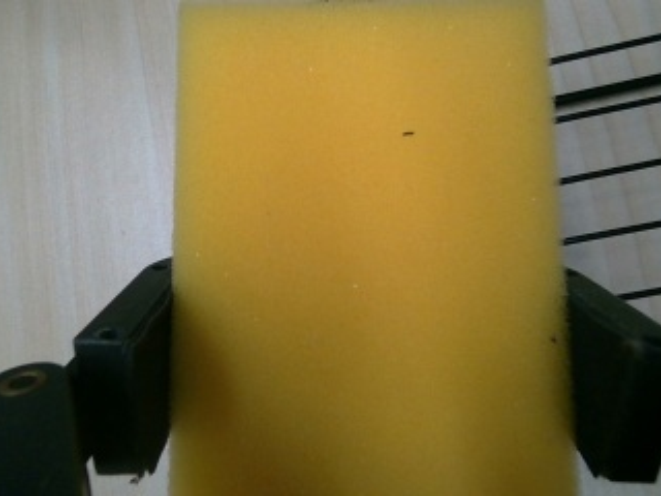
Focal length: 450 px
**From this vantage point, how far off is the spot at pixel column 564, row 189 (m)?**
0.163 metres or so.

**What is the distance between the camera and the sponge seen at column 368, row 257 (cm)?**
It's roughly 7.8 centimetres from the lens.

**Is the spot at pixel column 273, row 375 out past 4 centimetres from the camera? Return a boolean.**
True

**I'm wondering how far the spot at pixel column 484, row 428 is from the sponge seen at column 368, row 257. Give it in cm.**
Roughly 3.5 centimetres in a straight line.

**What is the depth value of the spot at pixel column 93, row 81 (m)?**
About 0.183 metres from the camera.

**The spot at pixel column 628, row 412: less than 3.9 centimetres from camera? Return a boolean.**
False

